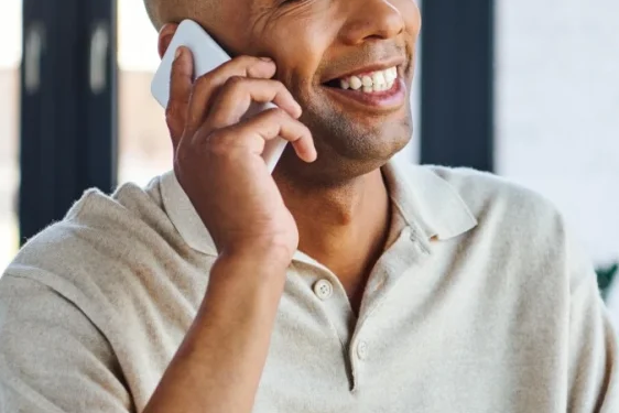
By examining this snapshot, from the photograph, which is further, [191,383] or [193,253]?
[193,253]

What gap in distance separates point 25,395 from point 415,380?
1.31ft

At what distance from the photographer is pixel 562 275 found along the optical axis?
1.33 m

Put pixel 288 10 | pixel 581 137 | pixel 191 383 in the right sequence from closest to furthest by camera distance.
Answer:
pixel 191 383
pixel 288 10
pixel 581 137

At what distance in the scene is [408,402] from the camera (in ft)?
4.09

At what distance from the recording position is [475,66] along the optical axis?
2.95 meters

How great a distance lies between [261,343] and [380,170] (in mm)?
384

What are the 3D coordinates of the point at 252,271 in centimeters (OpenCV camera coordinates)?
(-5, 6, 108)

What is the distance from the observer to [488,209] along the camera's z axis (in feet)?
4.55

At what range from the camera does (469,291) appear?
1.32 meters

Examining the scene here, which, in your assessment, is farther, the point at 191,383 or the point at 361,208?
the point at 361,208

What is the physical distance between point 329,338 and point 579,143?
2.00 metres

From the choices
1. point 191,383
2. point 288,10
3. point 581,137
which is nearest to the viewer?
point 191,383

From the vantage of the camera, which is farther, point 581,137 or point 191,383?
point 581,137

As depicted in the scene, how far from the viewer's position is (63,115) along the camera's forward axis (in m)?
3.09

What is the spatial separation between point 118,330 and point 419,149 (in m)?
1.91

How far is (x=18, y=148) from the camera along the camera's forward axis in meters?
3.12

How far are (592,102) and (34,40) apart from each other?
144 cm

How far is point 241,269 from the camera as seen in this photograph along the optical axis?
108 cm

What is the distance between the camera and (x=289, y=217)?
3.67ft

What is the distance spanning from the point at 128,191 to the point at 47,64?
1884 mm

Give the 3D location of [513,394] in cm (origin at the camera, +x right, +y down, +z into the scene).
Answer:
(22, 20, 129)

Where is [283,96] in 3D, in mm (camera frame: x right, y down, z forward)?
(-25, -108, 1167)
